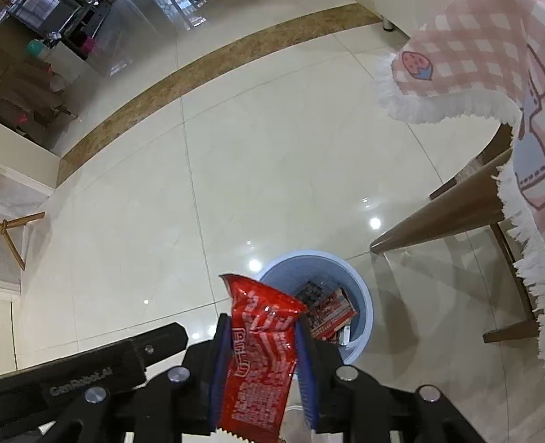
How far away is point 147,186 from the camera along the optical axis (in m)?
1.061

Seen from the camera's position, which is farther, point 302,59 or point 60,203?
point 60,203

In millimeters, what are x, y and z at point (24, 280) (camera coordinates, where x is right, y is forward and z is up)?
(-1684, 1283, -342)

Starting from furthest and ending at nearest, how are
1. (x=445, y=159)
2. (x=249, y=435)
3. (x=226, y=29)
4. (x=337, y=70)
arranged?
(x=226, y=29)
(x=337, y=70)
(x=445, y=159)
(x=249, y=435)

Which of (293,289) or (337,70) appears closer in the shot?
(293,289)

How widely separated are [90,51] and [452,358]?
3965 millimetres

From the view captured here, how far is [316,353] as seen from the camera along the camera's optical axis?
3.34 inches

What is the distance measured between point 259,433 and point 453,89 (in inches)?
10.57

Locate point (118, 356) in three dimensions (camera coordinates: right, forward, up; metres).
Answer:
(-0.058, 0.084, -0.050)

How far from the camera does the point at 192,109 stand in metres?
1.142

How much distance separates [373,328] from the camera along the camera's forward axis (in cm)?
65.4

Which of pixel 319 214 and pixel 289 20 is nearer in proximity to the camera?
pixel 319 214

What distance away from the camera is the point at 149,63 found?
1.496 metres

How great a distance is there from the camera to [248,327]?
0.359ft

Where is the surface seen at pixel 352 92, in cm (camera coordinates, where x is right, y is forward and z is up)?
(29.7, 92.3, 48.2)

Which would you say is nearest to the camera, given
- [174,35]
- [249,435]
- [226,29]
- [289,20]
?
[249,435]

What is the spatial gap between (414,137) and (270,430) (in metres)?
0.927

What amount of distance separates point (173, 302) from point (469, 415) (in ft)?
3.262

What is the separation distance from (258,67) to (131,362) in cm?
127.8

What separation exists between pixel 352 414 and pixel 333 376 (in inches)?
0.66

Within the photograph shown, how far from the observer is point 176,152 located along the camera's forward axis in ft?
3.511

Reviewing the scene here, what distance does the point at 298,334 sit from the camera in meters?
0.100

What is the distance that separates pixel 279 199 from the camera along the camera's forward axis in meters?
0.858
